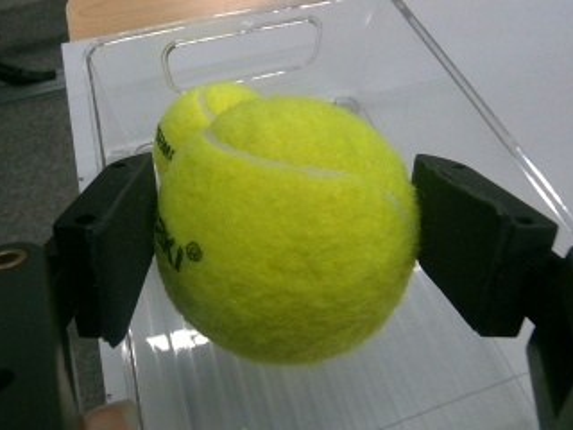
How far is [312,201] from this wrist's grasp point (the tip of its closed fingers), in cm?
4.2

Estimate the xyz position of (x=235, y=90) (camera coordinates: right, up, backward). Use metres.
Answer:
(-0.023, 0.056, -0.173)

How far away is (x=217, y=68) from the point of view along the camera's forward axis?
271 mm

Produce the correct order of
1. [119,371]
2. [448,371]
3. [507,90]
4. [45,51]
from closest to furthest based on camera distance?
[119,371]
[448,371]
[507,90]
[45,51]

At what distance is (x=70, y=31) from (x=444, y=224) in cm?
35.0

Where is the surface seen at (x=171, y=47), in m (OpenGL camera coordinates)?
(-0.058, 0.083, -0.189)

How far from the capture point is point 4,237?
0.89 m

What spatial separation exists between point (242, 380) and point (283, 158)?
135 millimetres

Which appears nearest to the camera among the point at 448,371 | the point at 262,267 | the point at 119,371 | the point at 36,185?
the point at 262,267

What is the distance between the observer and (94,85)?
0.16 metres

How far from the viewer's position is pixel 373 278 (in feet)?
0.24

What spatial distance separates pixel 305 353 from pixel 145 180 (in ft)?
0.18

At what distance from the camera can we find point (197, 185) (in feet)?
0.23

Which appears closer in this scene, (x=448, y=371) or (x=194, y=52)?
(x=448, y=371)

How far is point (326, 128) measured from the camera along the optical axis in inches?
2.98

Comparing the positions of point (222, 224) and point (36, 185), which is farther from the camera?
point (36, 185)

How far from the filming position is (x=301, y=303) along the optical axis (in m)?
0.07

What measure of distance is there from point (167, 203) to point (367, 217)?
1.53 inches

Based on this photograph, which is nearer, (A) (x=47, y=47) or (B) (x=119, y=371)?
(B) (x=119, y=371)

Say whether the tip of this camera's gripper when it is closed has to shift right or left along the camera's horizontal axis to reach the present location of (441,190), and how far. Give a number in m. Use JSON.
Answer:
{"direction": "right", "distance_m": 0.040}

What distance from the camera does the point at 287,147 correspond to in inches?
2.78

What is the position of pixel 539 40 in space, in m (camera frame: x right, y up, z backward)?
(0.191, 0.132, -0.307)

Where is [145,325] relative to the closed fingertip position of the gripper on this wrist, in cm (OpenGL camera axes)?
(-6.4, -5.7, -7.2)

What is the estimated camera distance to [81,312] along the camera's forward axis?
75mm

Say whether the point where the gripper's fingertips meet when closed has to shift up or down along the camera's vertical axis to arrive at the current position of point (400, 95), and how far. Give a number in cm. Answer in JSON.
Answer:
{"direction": "up", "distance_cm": 7.0}

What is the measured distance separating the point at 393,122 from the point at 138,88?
0.522 feet

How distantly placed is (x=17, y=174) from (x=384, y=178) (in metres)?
1.16
